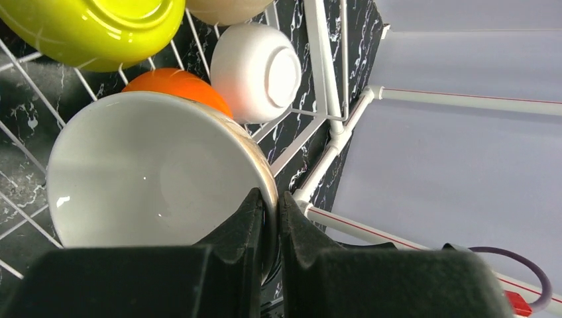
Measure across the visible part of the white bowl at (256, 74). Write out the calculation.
Actual size ≈ 9.9 cm
Edge pixels: (227, 29), (283, 112)
Size in pixels = √((283 − 227)² + (112 − 29)²) = 100 px
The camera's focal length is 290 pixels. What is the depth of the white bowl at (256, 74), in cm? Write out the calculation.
Distance from the camera = focal length × actual size / size in pixels = 290 × 9.9 / 100 = 28.7 cm
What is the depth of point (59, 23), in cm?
14.8
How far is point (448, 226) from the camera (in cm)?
66.9
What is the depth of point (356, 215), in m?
0.79
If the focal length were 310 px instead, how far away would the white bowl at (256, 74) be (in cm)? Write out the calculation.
Distance from the camera = focal length × actual size / size in pixels = 310 × 9.9 / 100 = 30.7 cm
